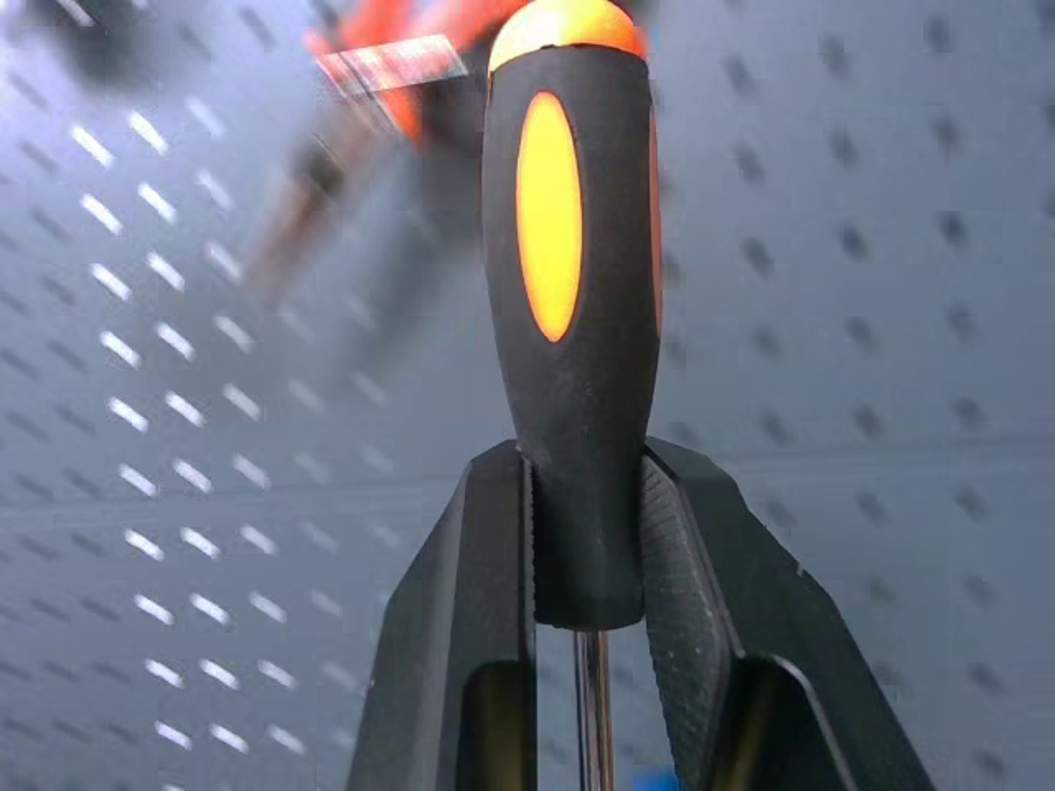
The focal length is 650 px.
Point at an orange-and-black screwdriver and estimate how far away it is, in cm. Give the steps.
Location: (569, 127)
Edges: (508, 394), (651, 394)
Size in pixels = 651 - 508 = 143 px
Actual size: about 1.9 cm
Distance = focal length * actual size / size in pixels = 650 * 1.9 / 143 = 8.6 cm
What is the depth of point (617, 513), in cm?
8.6
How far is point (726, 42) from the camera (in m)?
0.166
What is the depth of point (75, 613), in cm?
24.9
